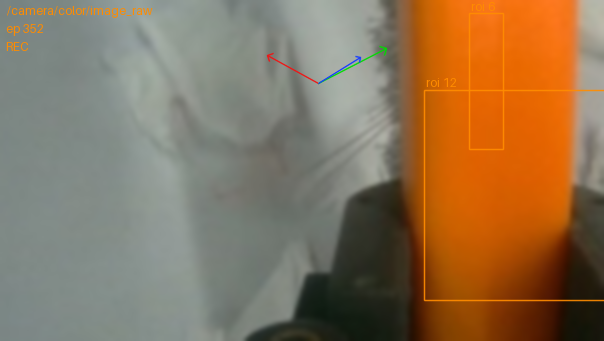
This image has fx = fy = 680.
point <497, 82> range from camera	8 cm
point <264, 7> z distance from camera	24 cm
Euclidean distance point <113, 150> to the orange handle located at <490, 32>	16 cm
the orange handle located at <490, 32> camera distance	8 cm
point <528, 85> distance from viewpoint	8 cm
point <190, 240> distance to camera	21 cm
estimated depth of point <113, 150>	22 cm
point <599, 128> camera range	22 cm
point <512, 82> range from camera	8 cm
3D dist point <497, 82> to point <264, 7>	17 cm
